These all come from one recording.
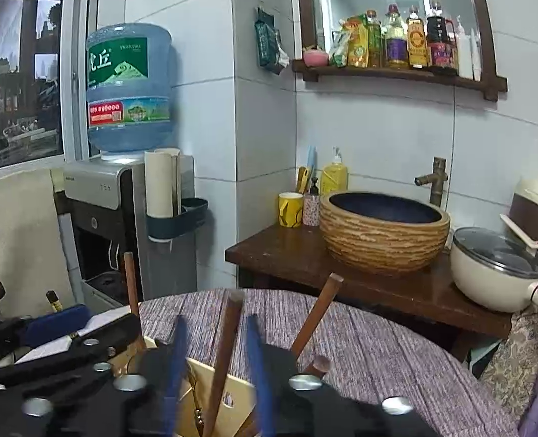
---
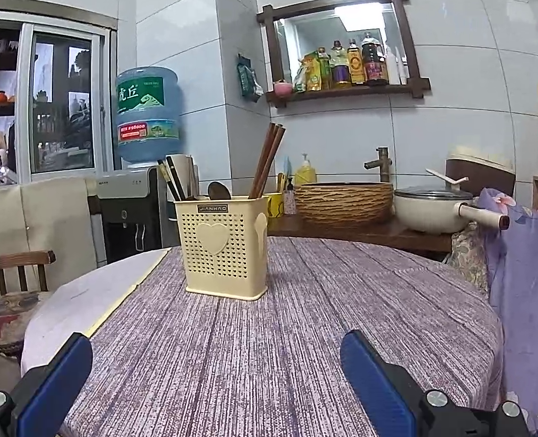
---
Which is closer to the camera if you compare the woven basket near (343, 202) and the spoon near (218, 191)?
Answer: the spoon
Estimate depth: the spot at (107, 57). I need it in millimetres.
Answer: 1154 mm
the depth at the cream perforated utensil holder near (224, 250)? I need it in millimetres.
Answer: 463 mm
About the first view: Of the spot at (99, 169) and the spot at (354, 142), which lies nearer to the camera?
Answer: the spot at (99, 169)
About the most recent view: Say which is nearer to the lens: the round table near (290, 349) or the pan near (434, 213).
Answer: the round table
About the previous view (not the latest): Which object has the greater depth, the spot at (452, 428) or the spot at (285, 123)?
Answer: the spot at (285, 123)
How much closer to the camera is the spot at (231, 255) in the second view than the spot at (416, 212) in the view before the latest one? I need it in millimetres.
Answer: 423 mm
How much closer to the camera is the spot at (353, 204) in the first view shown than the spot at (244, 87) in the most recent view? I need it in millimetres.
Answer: 251 mm
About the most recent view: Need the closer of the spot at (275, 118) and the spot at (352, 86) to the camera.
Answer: the spot at (352, 86)
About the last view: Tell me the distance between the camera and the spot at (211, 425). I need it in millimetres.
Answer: 201 mm
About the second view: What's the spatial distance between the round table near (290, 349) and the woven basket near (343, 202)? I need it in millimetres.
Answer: 722 mm
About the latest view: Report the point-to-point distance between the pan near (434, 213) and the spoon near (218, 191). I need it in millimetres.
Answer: 657 mm
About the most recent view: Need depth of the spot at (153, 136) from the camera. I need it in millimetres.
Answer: 1064 mm
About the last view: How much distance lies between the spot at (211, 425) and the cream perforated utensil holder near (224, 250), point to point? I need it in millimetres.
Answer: 287 mm
